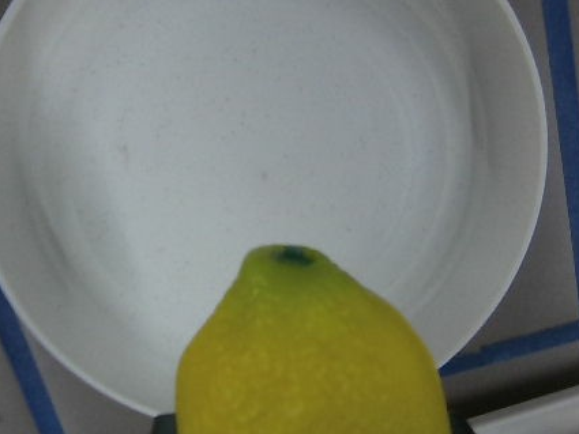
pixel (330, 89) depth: 233 mm
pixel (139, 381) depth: 238 mm
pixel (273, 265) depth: 128 mm
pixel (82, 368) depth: 227 mm
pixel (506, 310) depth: 274 mm
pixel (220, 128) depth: 232 mm
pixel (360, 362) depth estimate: 119 mm
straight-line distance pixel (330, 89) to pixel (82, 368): 136 mm
